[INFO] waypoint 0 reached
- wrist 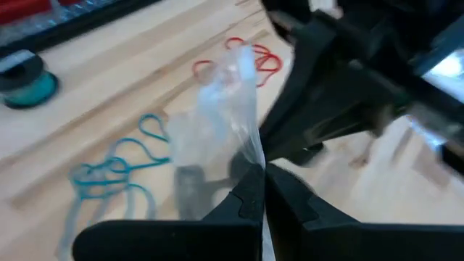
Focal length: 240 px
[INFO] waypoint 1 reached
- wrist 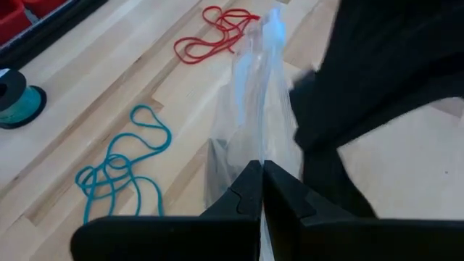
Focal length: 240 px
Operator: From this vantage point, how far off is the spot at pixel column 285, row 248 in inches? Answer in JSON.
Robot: {"answer_in": 2.4}
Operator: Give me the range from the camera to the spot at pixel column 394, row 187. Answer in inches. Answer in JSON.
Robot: {"answer_in": 9.3}
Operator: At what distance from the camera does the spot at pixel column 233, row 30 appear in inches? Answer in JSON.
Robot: {"answer_in": 13.8}
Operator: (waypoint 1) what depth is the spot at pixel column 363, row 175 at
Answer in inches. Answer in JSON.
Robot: {"answer_in": 9.6}
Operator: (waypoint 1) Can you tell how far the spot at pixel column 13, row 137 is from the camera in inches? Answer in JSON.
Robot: {"answer_in": 11.4}
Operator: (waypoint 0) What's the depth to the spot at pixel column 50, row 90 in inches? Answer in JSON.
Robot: {"answer_in": 12.1}
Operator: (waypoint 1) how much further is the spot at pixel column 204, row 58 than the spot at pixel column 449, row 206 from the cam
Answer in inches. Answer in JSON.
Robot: {"answer_in": 4.1}
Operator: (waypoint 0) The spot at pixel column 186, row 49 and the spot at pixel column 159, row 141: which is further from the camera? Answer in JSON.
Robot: {"answer": "spot at pixel column 186, row 49"}
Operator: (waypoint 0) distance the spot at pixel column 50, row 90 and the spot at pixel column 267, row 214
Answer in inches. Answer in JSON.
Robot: {"answer_in": 13.8}
